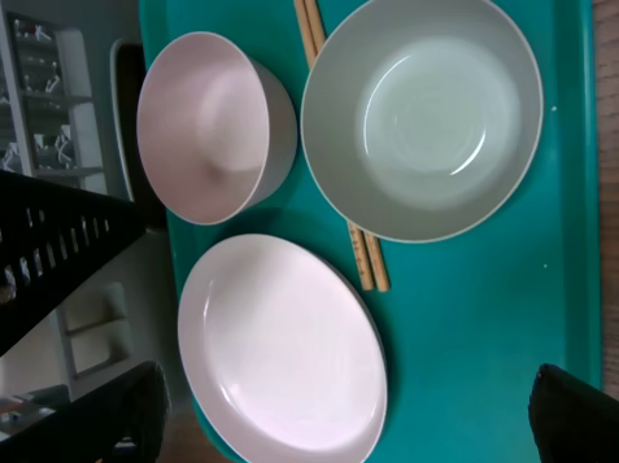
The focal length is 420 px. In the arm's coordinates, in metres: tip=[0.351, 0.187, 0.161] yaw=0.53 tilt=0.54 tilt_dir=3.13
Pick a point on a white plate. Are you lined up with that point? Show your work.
White plate: pixel (279, 339)
Going straight down, the gripper lands at: (481, 253)
Gap right in the image ≈ -0.144 m
Gap up in the image ≈ -0.082 m
Image right, in the arm's axes = (cos(yaw), sin(yaw)) = (cos(0.53), sin(0.53)) = (0.863, 0.506)
Image up, in the arm's axes = (-sin(yaw), cos(yaw)) = (-0.506, 0.863)
Move = gap right × image right + gap up × image up = -0.144 × (0.863, 0.506) + (-0.082) × (-0.506, 0.863) = (-0.083, -0.144) m
Target = tip + move = (0.351, 0.187) + (-0.083, -0.144) = (0.268, 0.043) m
Distance to move = √((-0.083)² + (-0.144)²) = 0.166 m
Lined up (within 0.02 m)? 0.166 ≥ 0.02, so no
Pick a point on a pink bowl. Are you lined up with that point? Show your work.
Pink bowl: pixel (216, 116)
Going straight down, the gripper lands at: (481, 253)
Gap right in the image ≈ -0.197 m
Gap up in the image ≈ 0.084 m
Image right, in the arm's axes = (cos(yaw), sin(yaw)) = (cos(0.53), sin(0.53)) = (0.863, 0.506)
Image up, in the arm's axes = (-sin(yaw), cos(yaw)) = (-0.506, 0.863)
Move = gap right × image right + gap up × image up = -0.197 × (0.863, 0.506) + 0.084 × (-0.506, 0.863) = (-0.213, -0.027) m
Target = tip + move = (0.351, 0.187) + (-0.213, -0.027) = (0.138, 0.160) m
Distance to move = √((-0.213)² + (-0.027)²) = 0.215 m
Lined up (within 0.02 m)? 0.215 ≥ 0.02, so no
